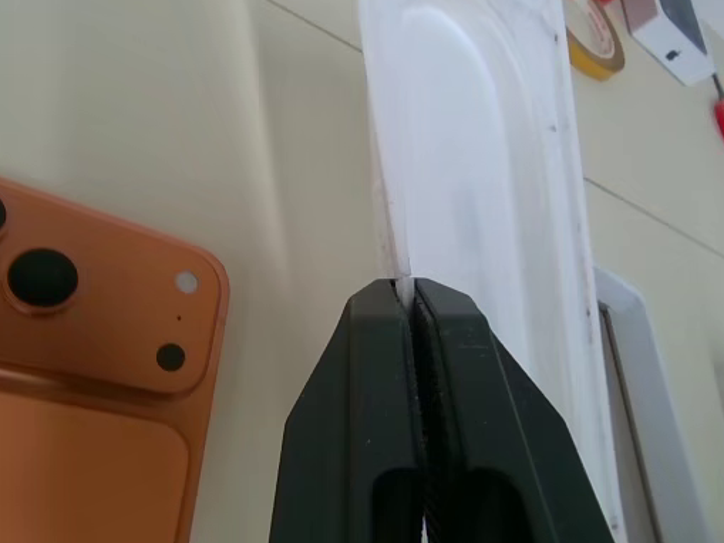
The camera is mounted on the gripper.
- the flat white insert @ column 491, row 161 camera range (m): 0.159
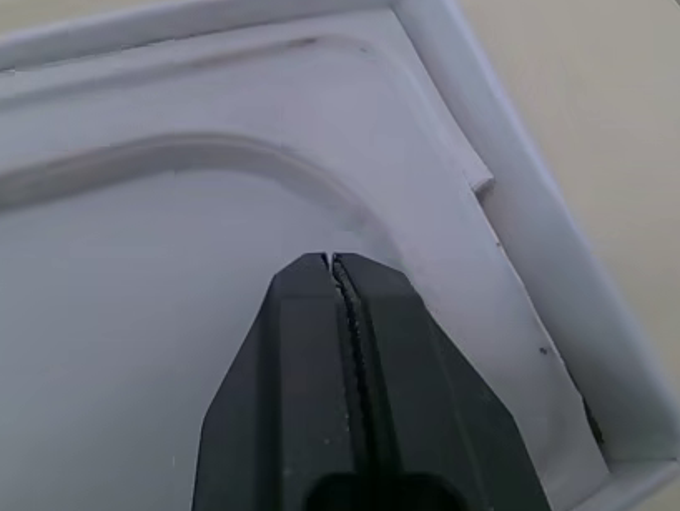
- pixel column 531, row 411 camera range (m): 0.107
